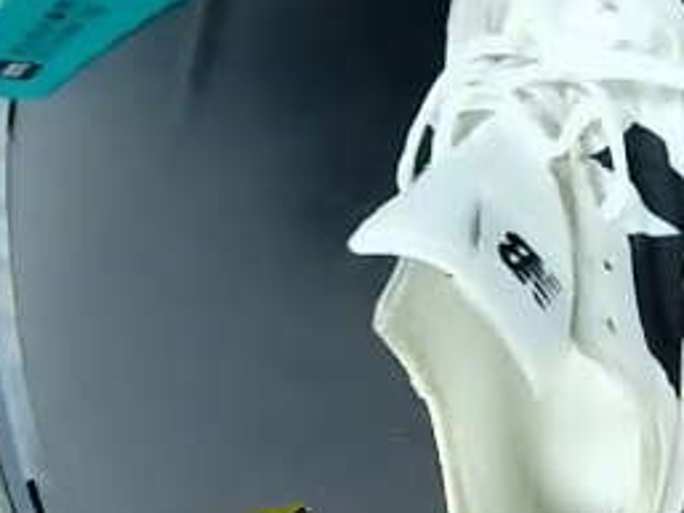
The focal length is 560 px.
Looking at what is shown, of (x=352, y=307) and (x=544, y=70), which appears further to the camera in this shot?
(x=352, y=307)

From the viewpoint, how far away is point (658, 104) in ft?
0.481

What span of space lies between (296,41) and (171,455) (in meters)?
0.346

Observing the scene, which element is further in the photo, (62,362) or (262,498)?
(62,362)

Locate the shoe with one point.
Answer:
[554, 325]

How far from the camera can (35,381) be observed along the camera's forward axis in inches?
26.91

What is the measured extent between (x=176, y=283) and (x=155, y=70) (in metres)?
0.170

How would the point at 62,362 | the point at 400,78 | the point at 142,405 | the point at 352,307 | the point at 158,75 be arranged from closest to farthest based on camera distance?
the point at 400,78 < the point at 352,307 < the point at 158,75 < the point at 142,405 < the point at 62,362

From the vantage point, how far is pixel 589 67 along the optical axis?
147mm

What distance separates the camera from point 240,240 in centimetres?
36.4

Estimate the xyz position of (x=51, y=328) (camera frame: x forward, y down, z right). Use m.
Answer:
(0.608, 0.073, -0.357)

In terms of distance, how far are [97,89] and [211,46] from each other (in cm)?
18.9

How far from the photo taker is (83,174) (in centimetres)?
51.5

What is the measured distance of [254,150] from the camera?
35.1 cm

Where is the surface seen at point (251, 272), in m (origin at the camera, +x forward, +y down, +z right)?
(0.360, 0.009, -0.059)

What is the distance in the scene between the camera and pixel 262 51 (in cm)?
34.5

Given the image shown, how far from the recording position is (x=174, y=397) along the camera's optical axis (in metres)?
0.438

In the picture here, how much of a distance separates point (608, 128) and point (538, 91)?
26 mm
